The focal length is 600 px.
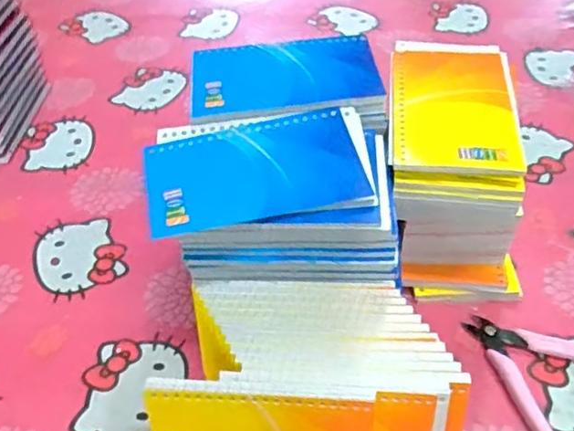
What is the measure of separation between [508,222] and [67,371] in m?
0.335

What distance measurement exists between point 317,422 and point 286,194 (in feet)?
0.442

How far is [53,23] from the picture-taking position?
79.2 cm

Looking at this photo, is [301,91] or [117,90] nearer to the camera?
[301,91]

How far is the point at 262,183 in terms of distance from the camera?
0.369 metres

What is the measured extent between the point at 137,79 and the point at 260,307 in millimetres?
419

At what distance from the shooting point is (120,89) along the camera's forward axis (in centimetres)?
69.4

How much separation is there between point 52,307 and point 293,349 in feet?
0.741

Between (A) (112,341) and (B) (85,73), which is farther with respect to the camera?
(B) (85,73)

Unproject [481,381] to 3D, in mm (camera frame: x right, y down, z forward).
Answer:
(136, 115, 417)

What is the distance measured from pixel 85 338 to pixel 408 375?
0.821 ft

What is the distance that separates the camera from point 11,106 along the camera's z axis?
606mm

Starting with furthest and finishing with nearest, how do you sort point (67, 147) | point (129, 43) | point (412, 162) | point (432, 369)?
point (129, 43), point (67, 147), point (412, 162), point (432, 369)

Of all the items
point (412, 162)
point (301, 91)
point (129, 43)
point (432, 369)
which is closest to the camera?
point (432, 369)

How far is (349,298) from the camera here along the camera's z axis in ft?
1.248

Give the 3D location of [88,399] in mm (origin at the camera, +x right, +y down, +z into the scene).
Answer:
(-140, 129, 424)

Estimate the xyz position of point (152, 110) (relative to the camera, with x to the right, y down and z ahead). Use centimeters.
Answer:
(-14.6, -11.3, 66.0)

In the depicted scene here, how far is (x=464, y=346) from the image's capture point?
43.4 centimetres

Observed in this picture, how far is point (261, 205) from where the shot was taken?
35.9cm

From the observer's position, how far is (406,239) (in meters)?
0.439

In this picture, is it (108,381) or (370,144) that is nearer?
(370,144)

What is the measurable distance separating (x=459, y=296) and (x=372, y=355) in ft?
0.461

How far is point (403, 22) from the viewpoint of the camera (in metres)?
0.773
